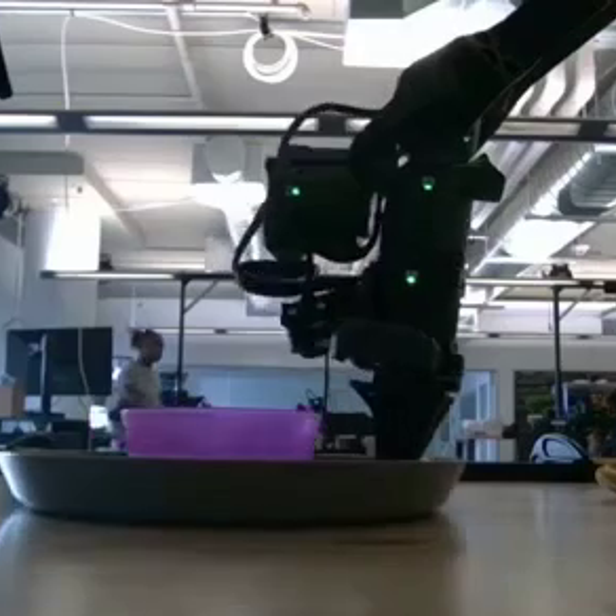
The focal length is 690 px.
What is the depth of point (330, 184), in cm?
44.3
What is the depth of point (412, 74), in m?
0.428
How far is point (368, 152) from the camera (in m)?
0.440
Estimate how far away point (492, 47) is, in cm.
43.3
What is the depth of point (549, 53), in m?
0.435
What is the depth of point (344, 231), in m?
0.447
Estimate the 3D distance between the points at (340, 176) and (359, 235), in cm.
4.1
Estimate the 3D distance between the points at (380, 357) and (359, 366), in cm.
1.2
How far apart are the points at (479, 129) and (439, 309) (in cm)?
12.4
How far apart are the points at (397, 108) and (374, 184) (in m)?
0.053
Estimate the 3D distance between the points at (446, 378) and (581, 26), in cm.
25.0
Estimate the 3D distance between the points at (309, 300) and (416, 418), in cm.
10.0
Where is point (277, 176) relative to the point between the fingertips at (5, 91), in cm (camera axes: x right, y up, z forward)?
20.9, -8.5, -7.0
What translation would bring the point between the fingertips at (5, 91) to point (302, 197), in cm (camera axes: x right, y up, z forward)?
22.5, -10.1, -7.7
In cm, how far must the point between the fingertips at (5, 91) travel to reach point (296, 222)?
26.0
